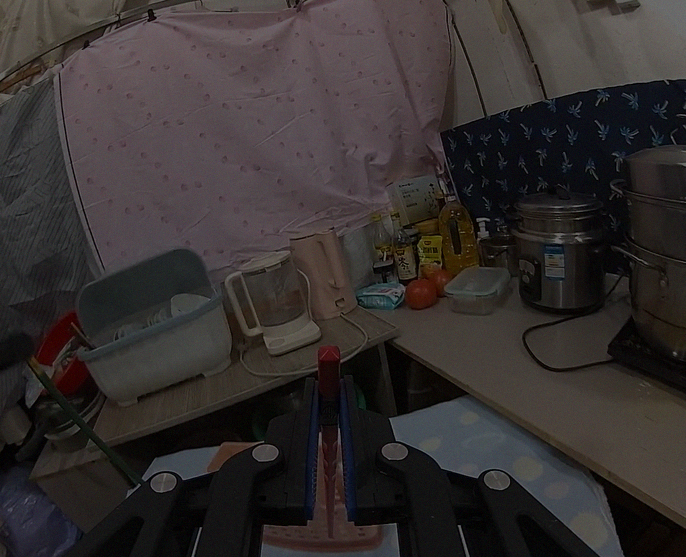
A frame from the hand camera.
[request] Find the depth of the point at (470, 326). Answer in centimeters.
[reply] 74.4
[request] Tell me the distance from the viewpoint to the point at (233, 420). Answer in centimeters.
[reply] 90.9
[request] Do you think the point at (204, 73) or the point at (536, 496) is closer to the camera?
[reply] point at (536, 496)
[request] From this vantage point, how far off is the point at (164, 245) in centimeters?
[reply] 88.0
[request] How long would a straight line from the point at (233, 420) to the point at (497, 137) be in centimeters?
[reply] 125.5
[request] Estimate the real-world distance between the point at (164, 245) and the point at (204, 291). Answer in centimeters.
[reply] 21.0
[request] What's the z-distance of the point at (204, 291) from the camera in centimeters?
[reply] 84.2
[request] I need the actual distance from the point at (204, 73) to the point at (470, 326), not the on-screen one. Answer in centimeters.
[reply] 105.6
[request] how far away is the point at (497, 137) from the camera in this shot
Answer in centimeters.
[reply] 94.9
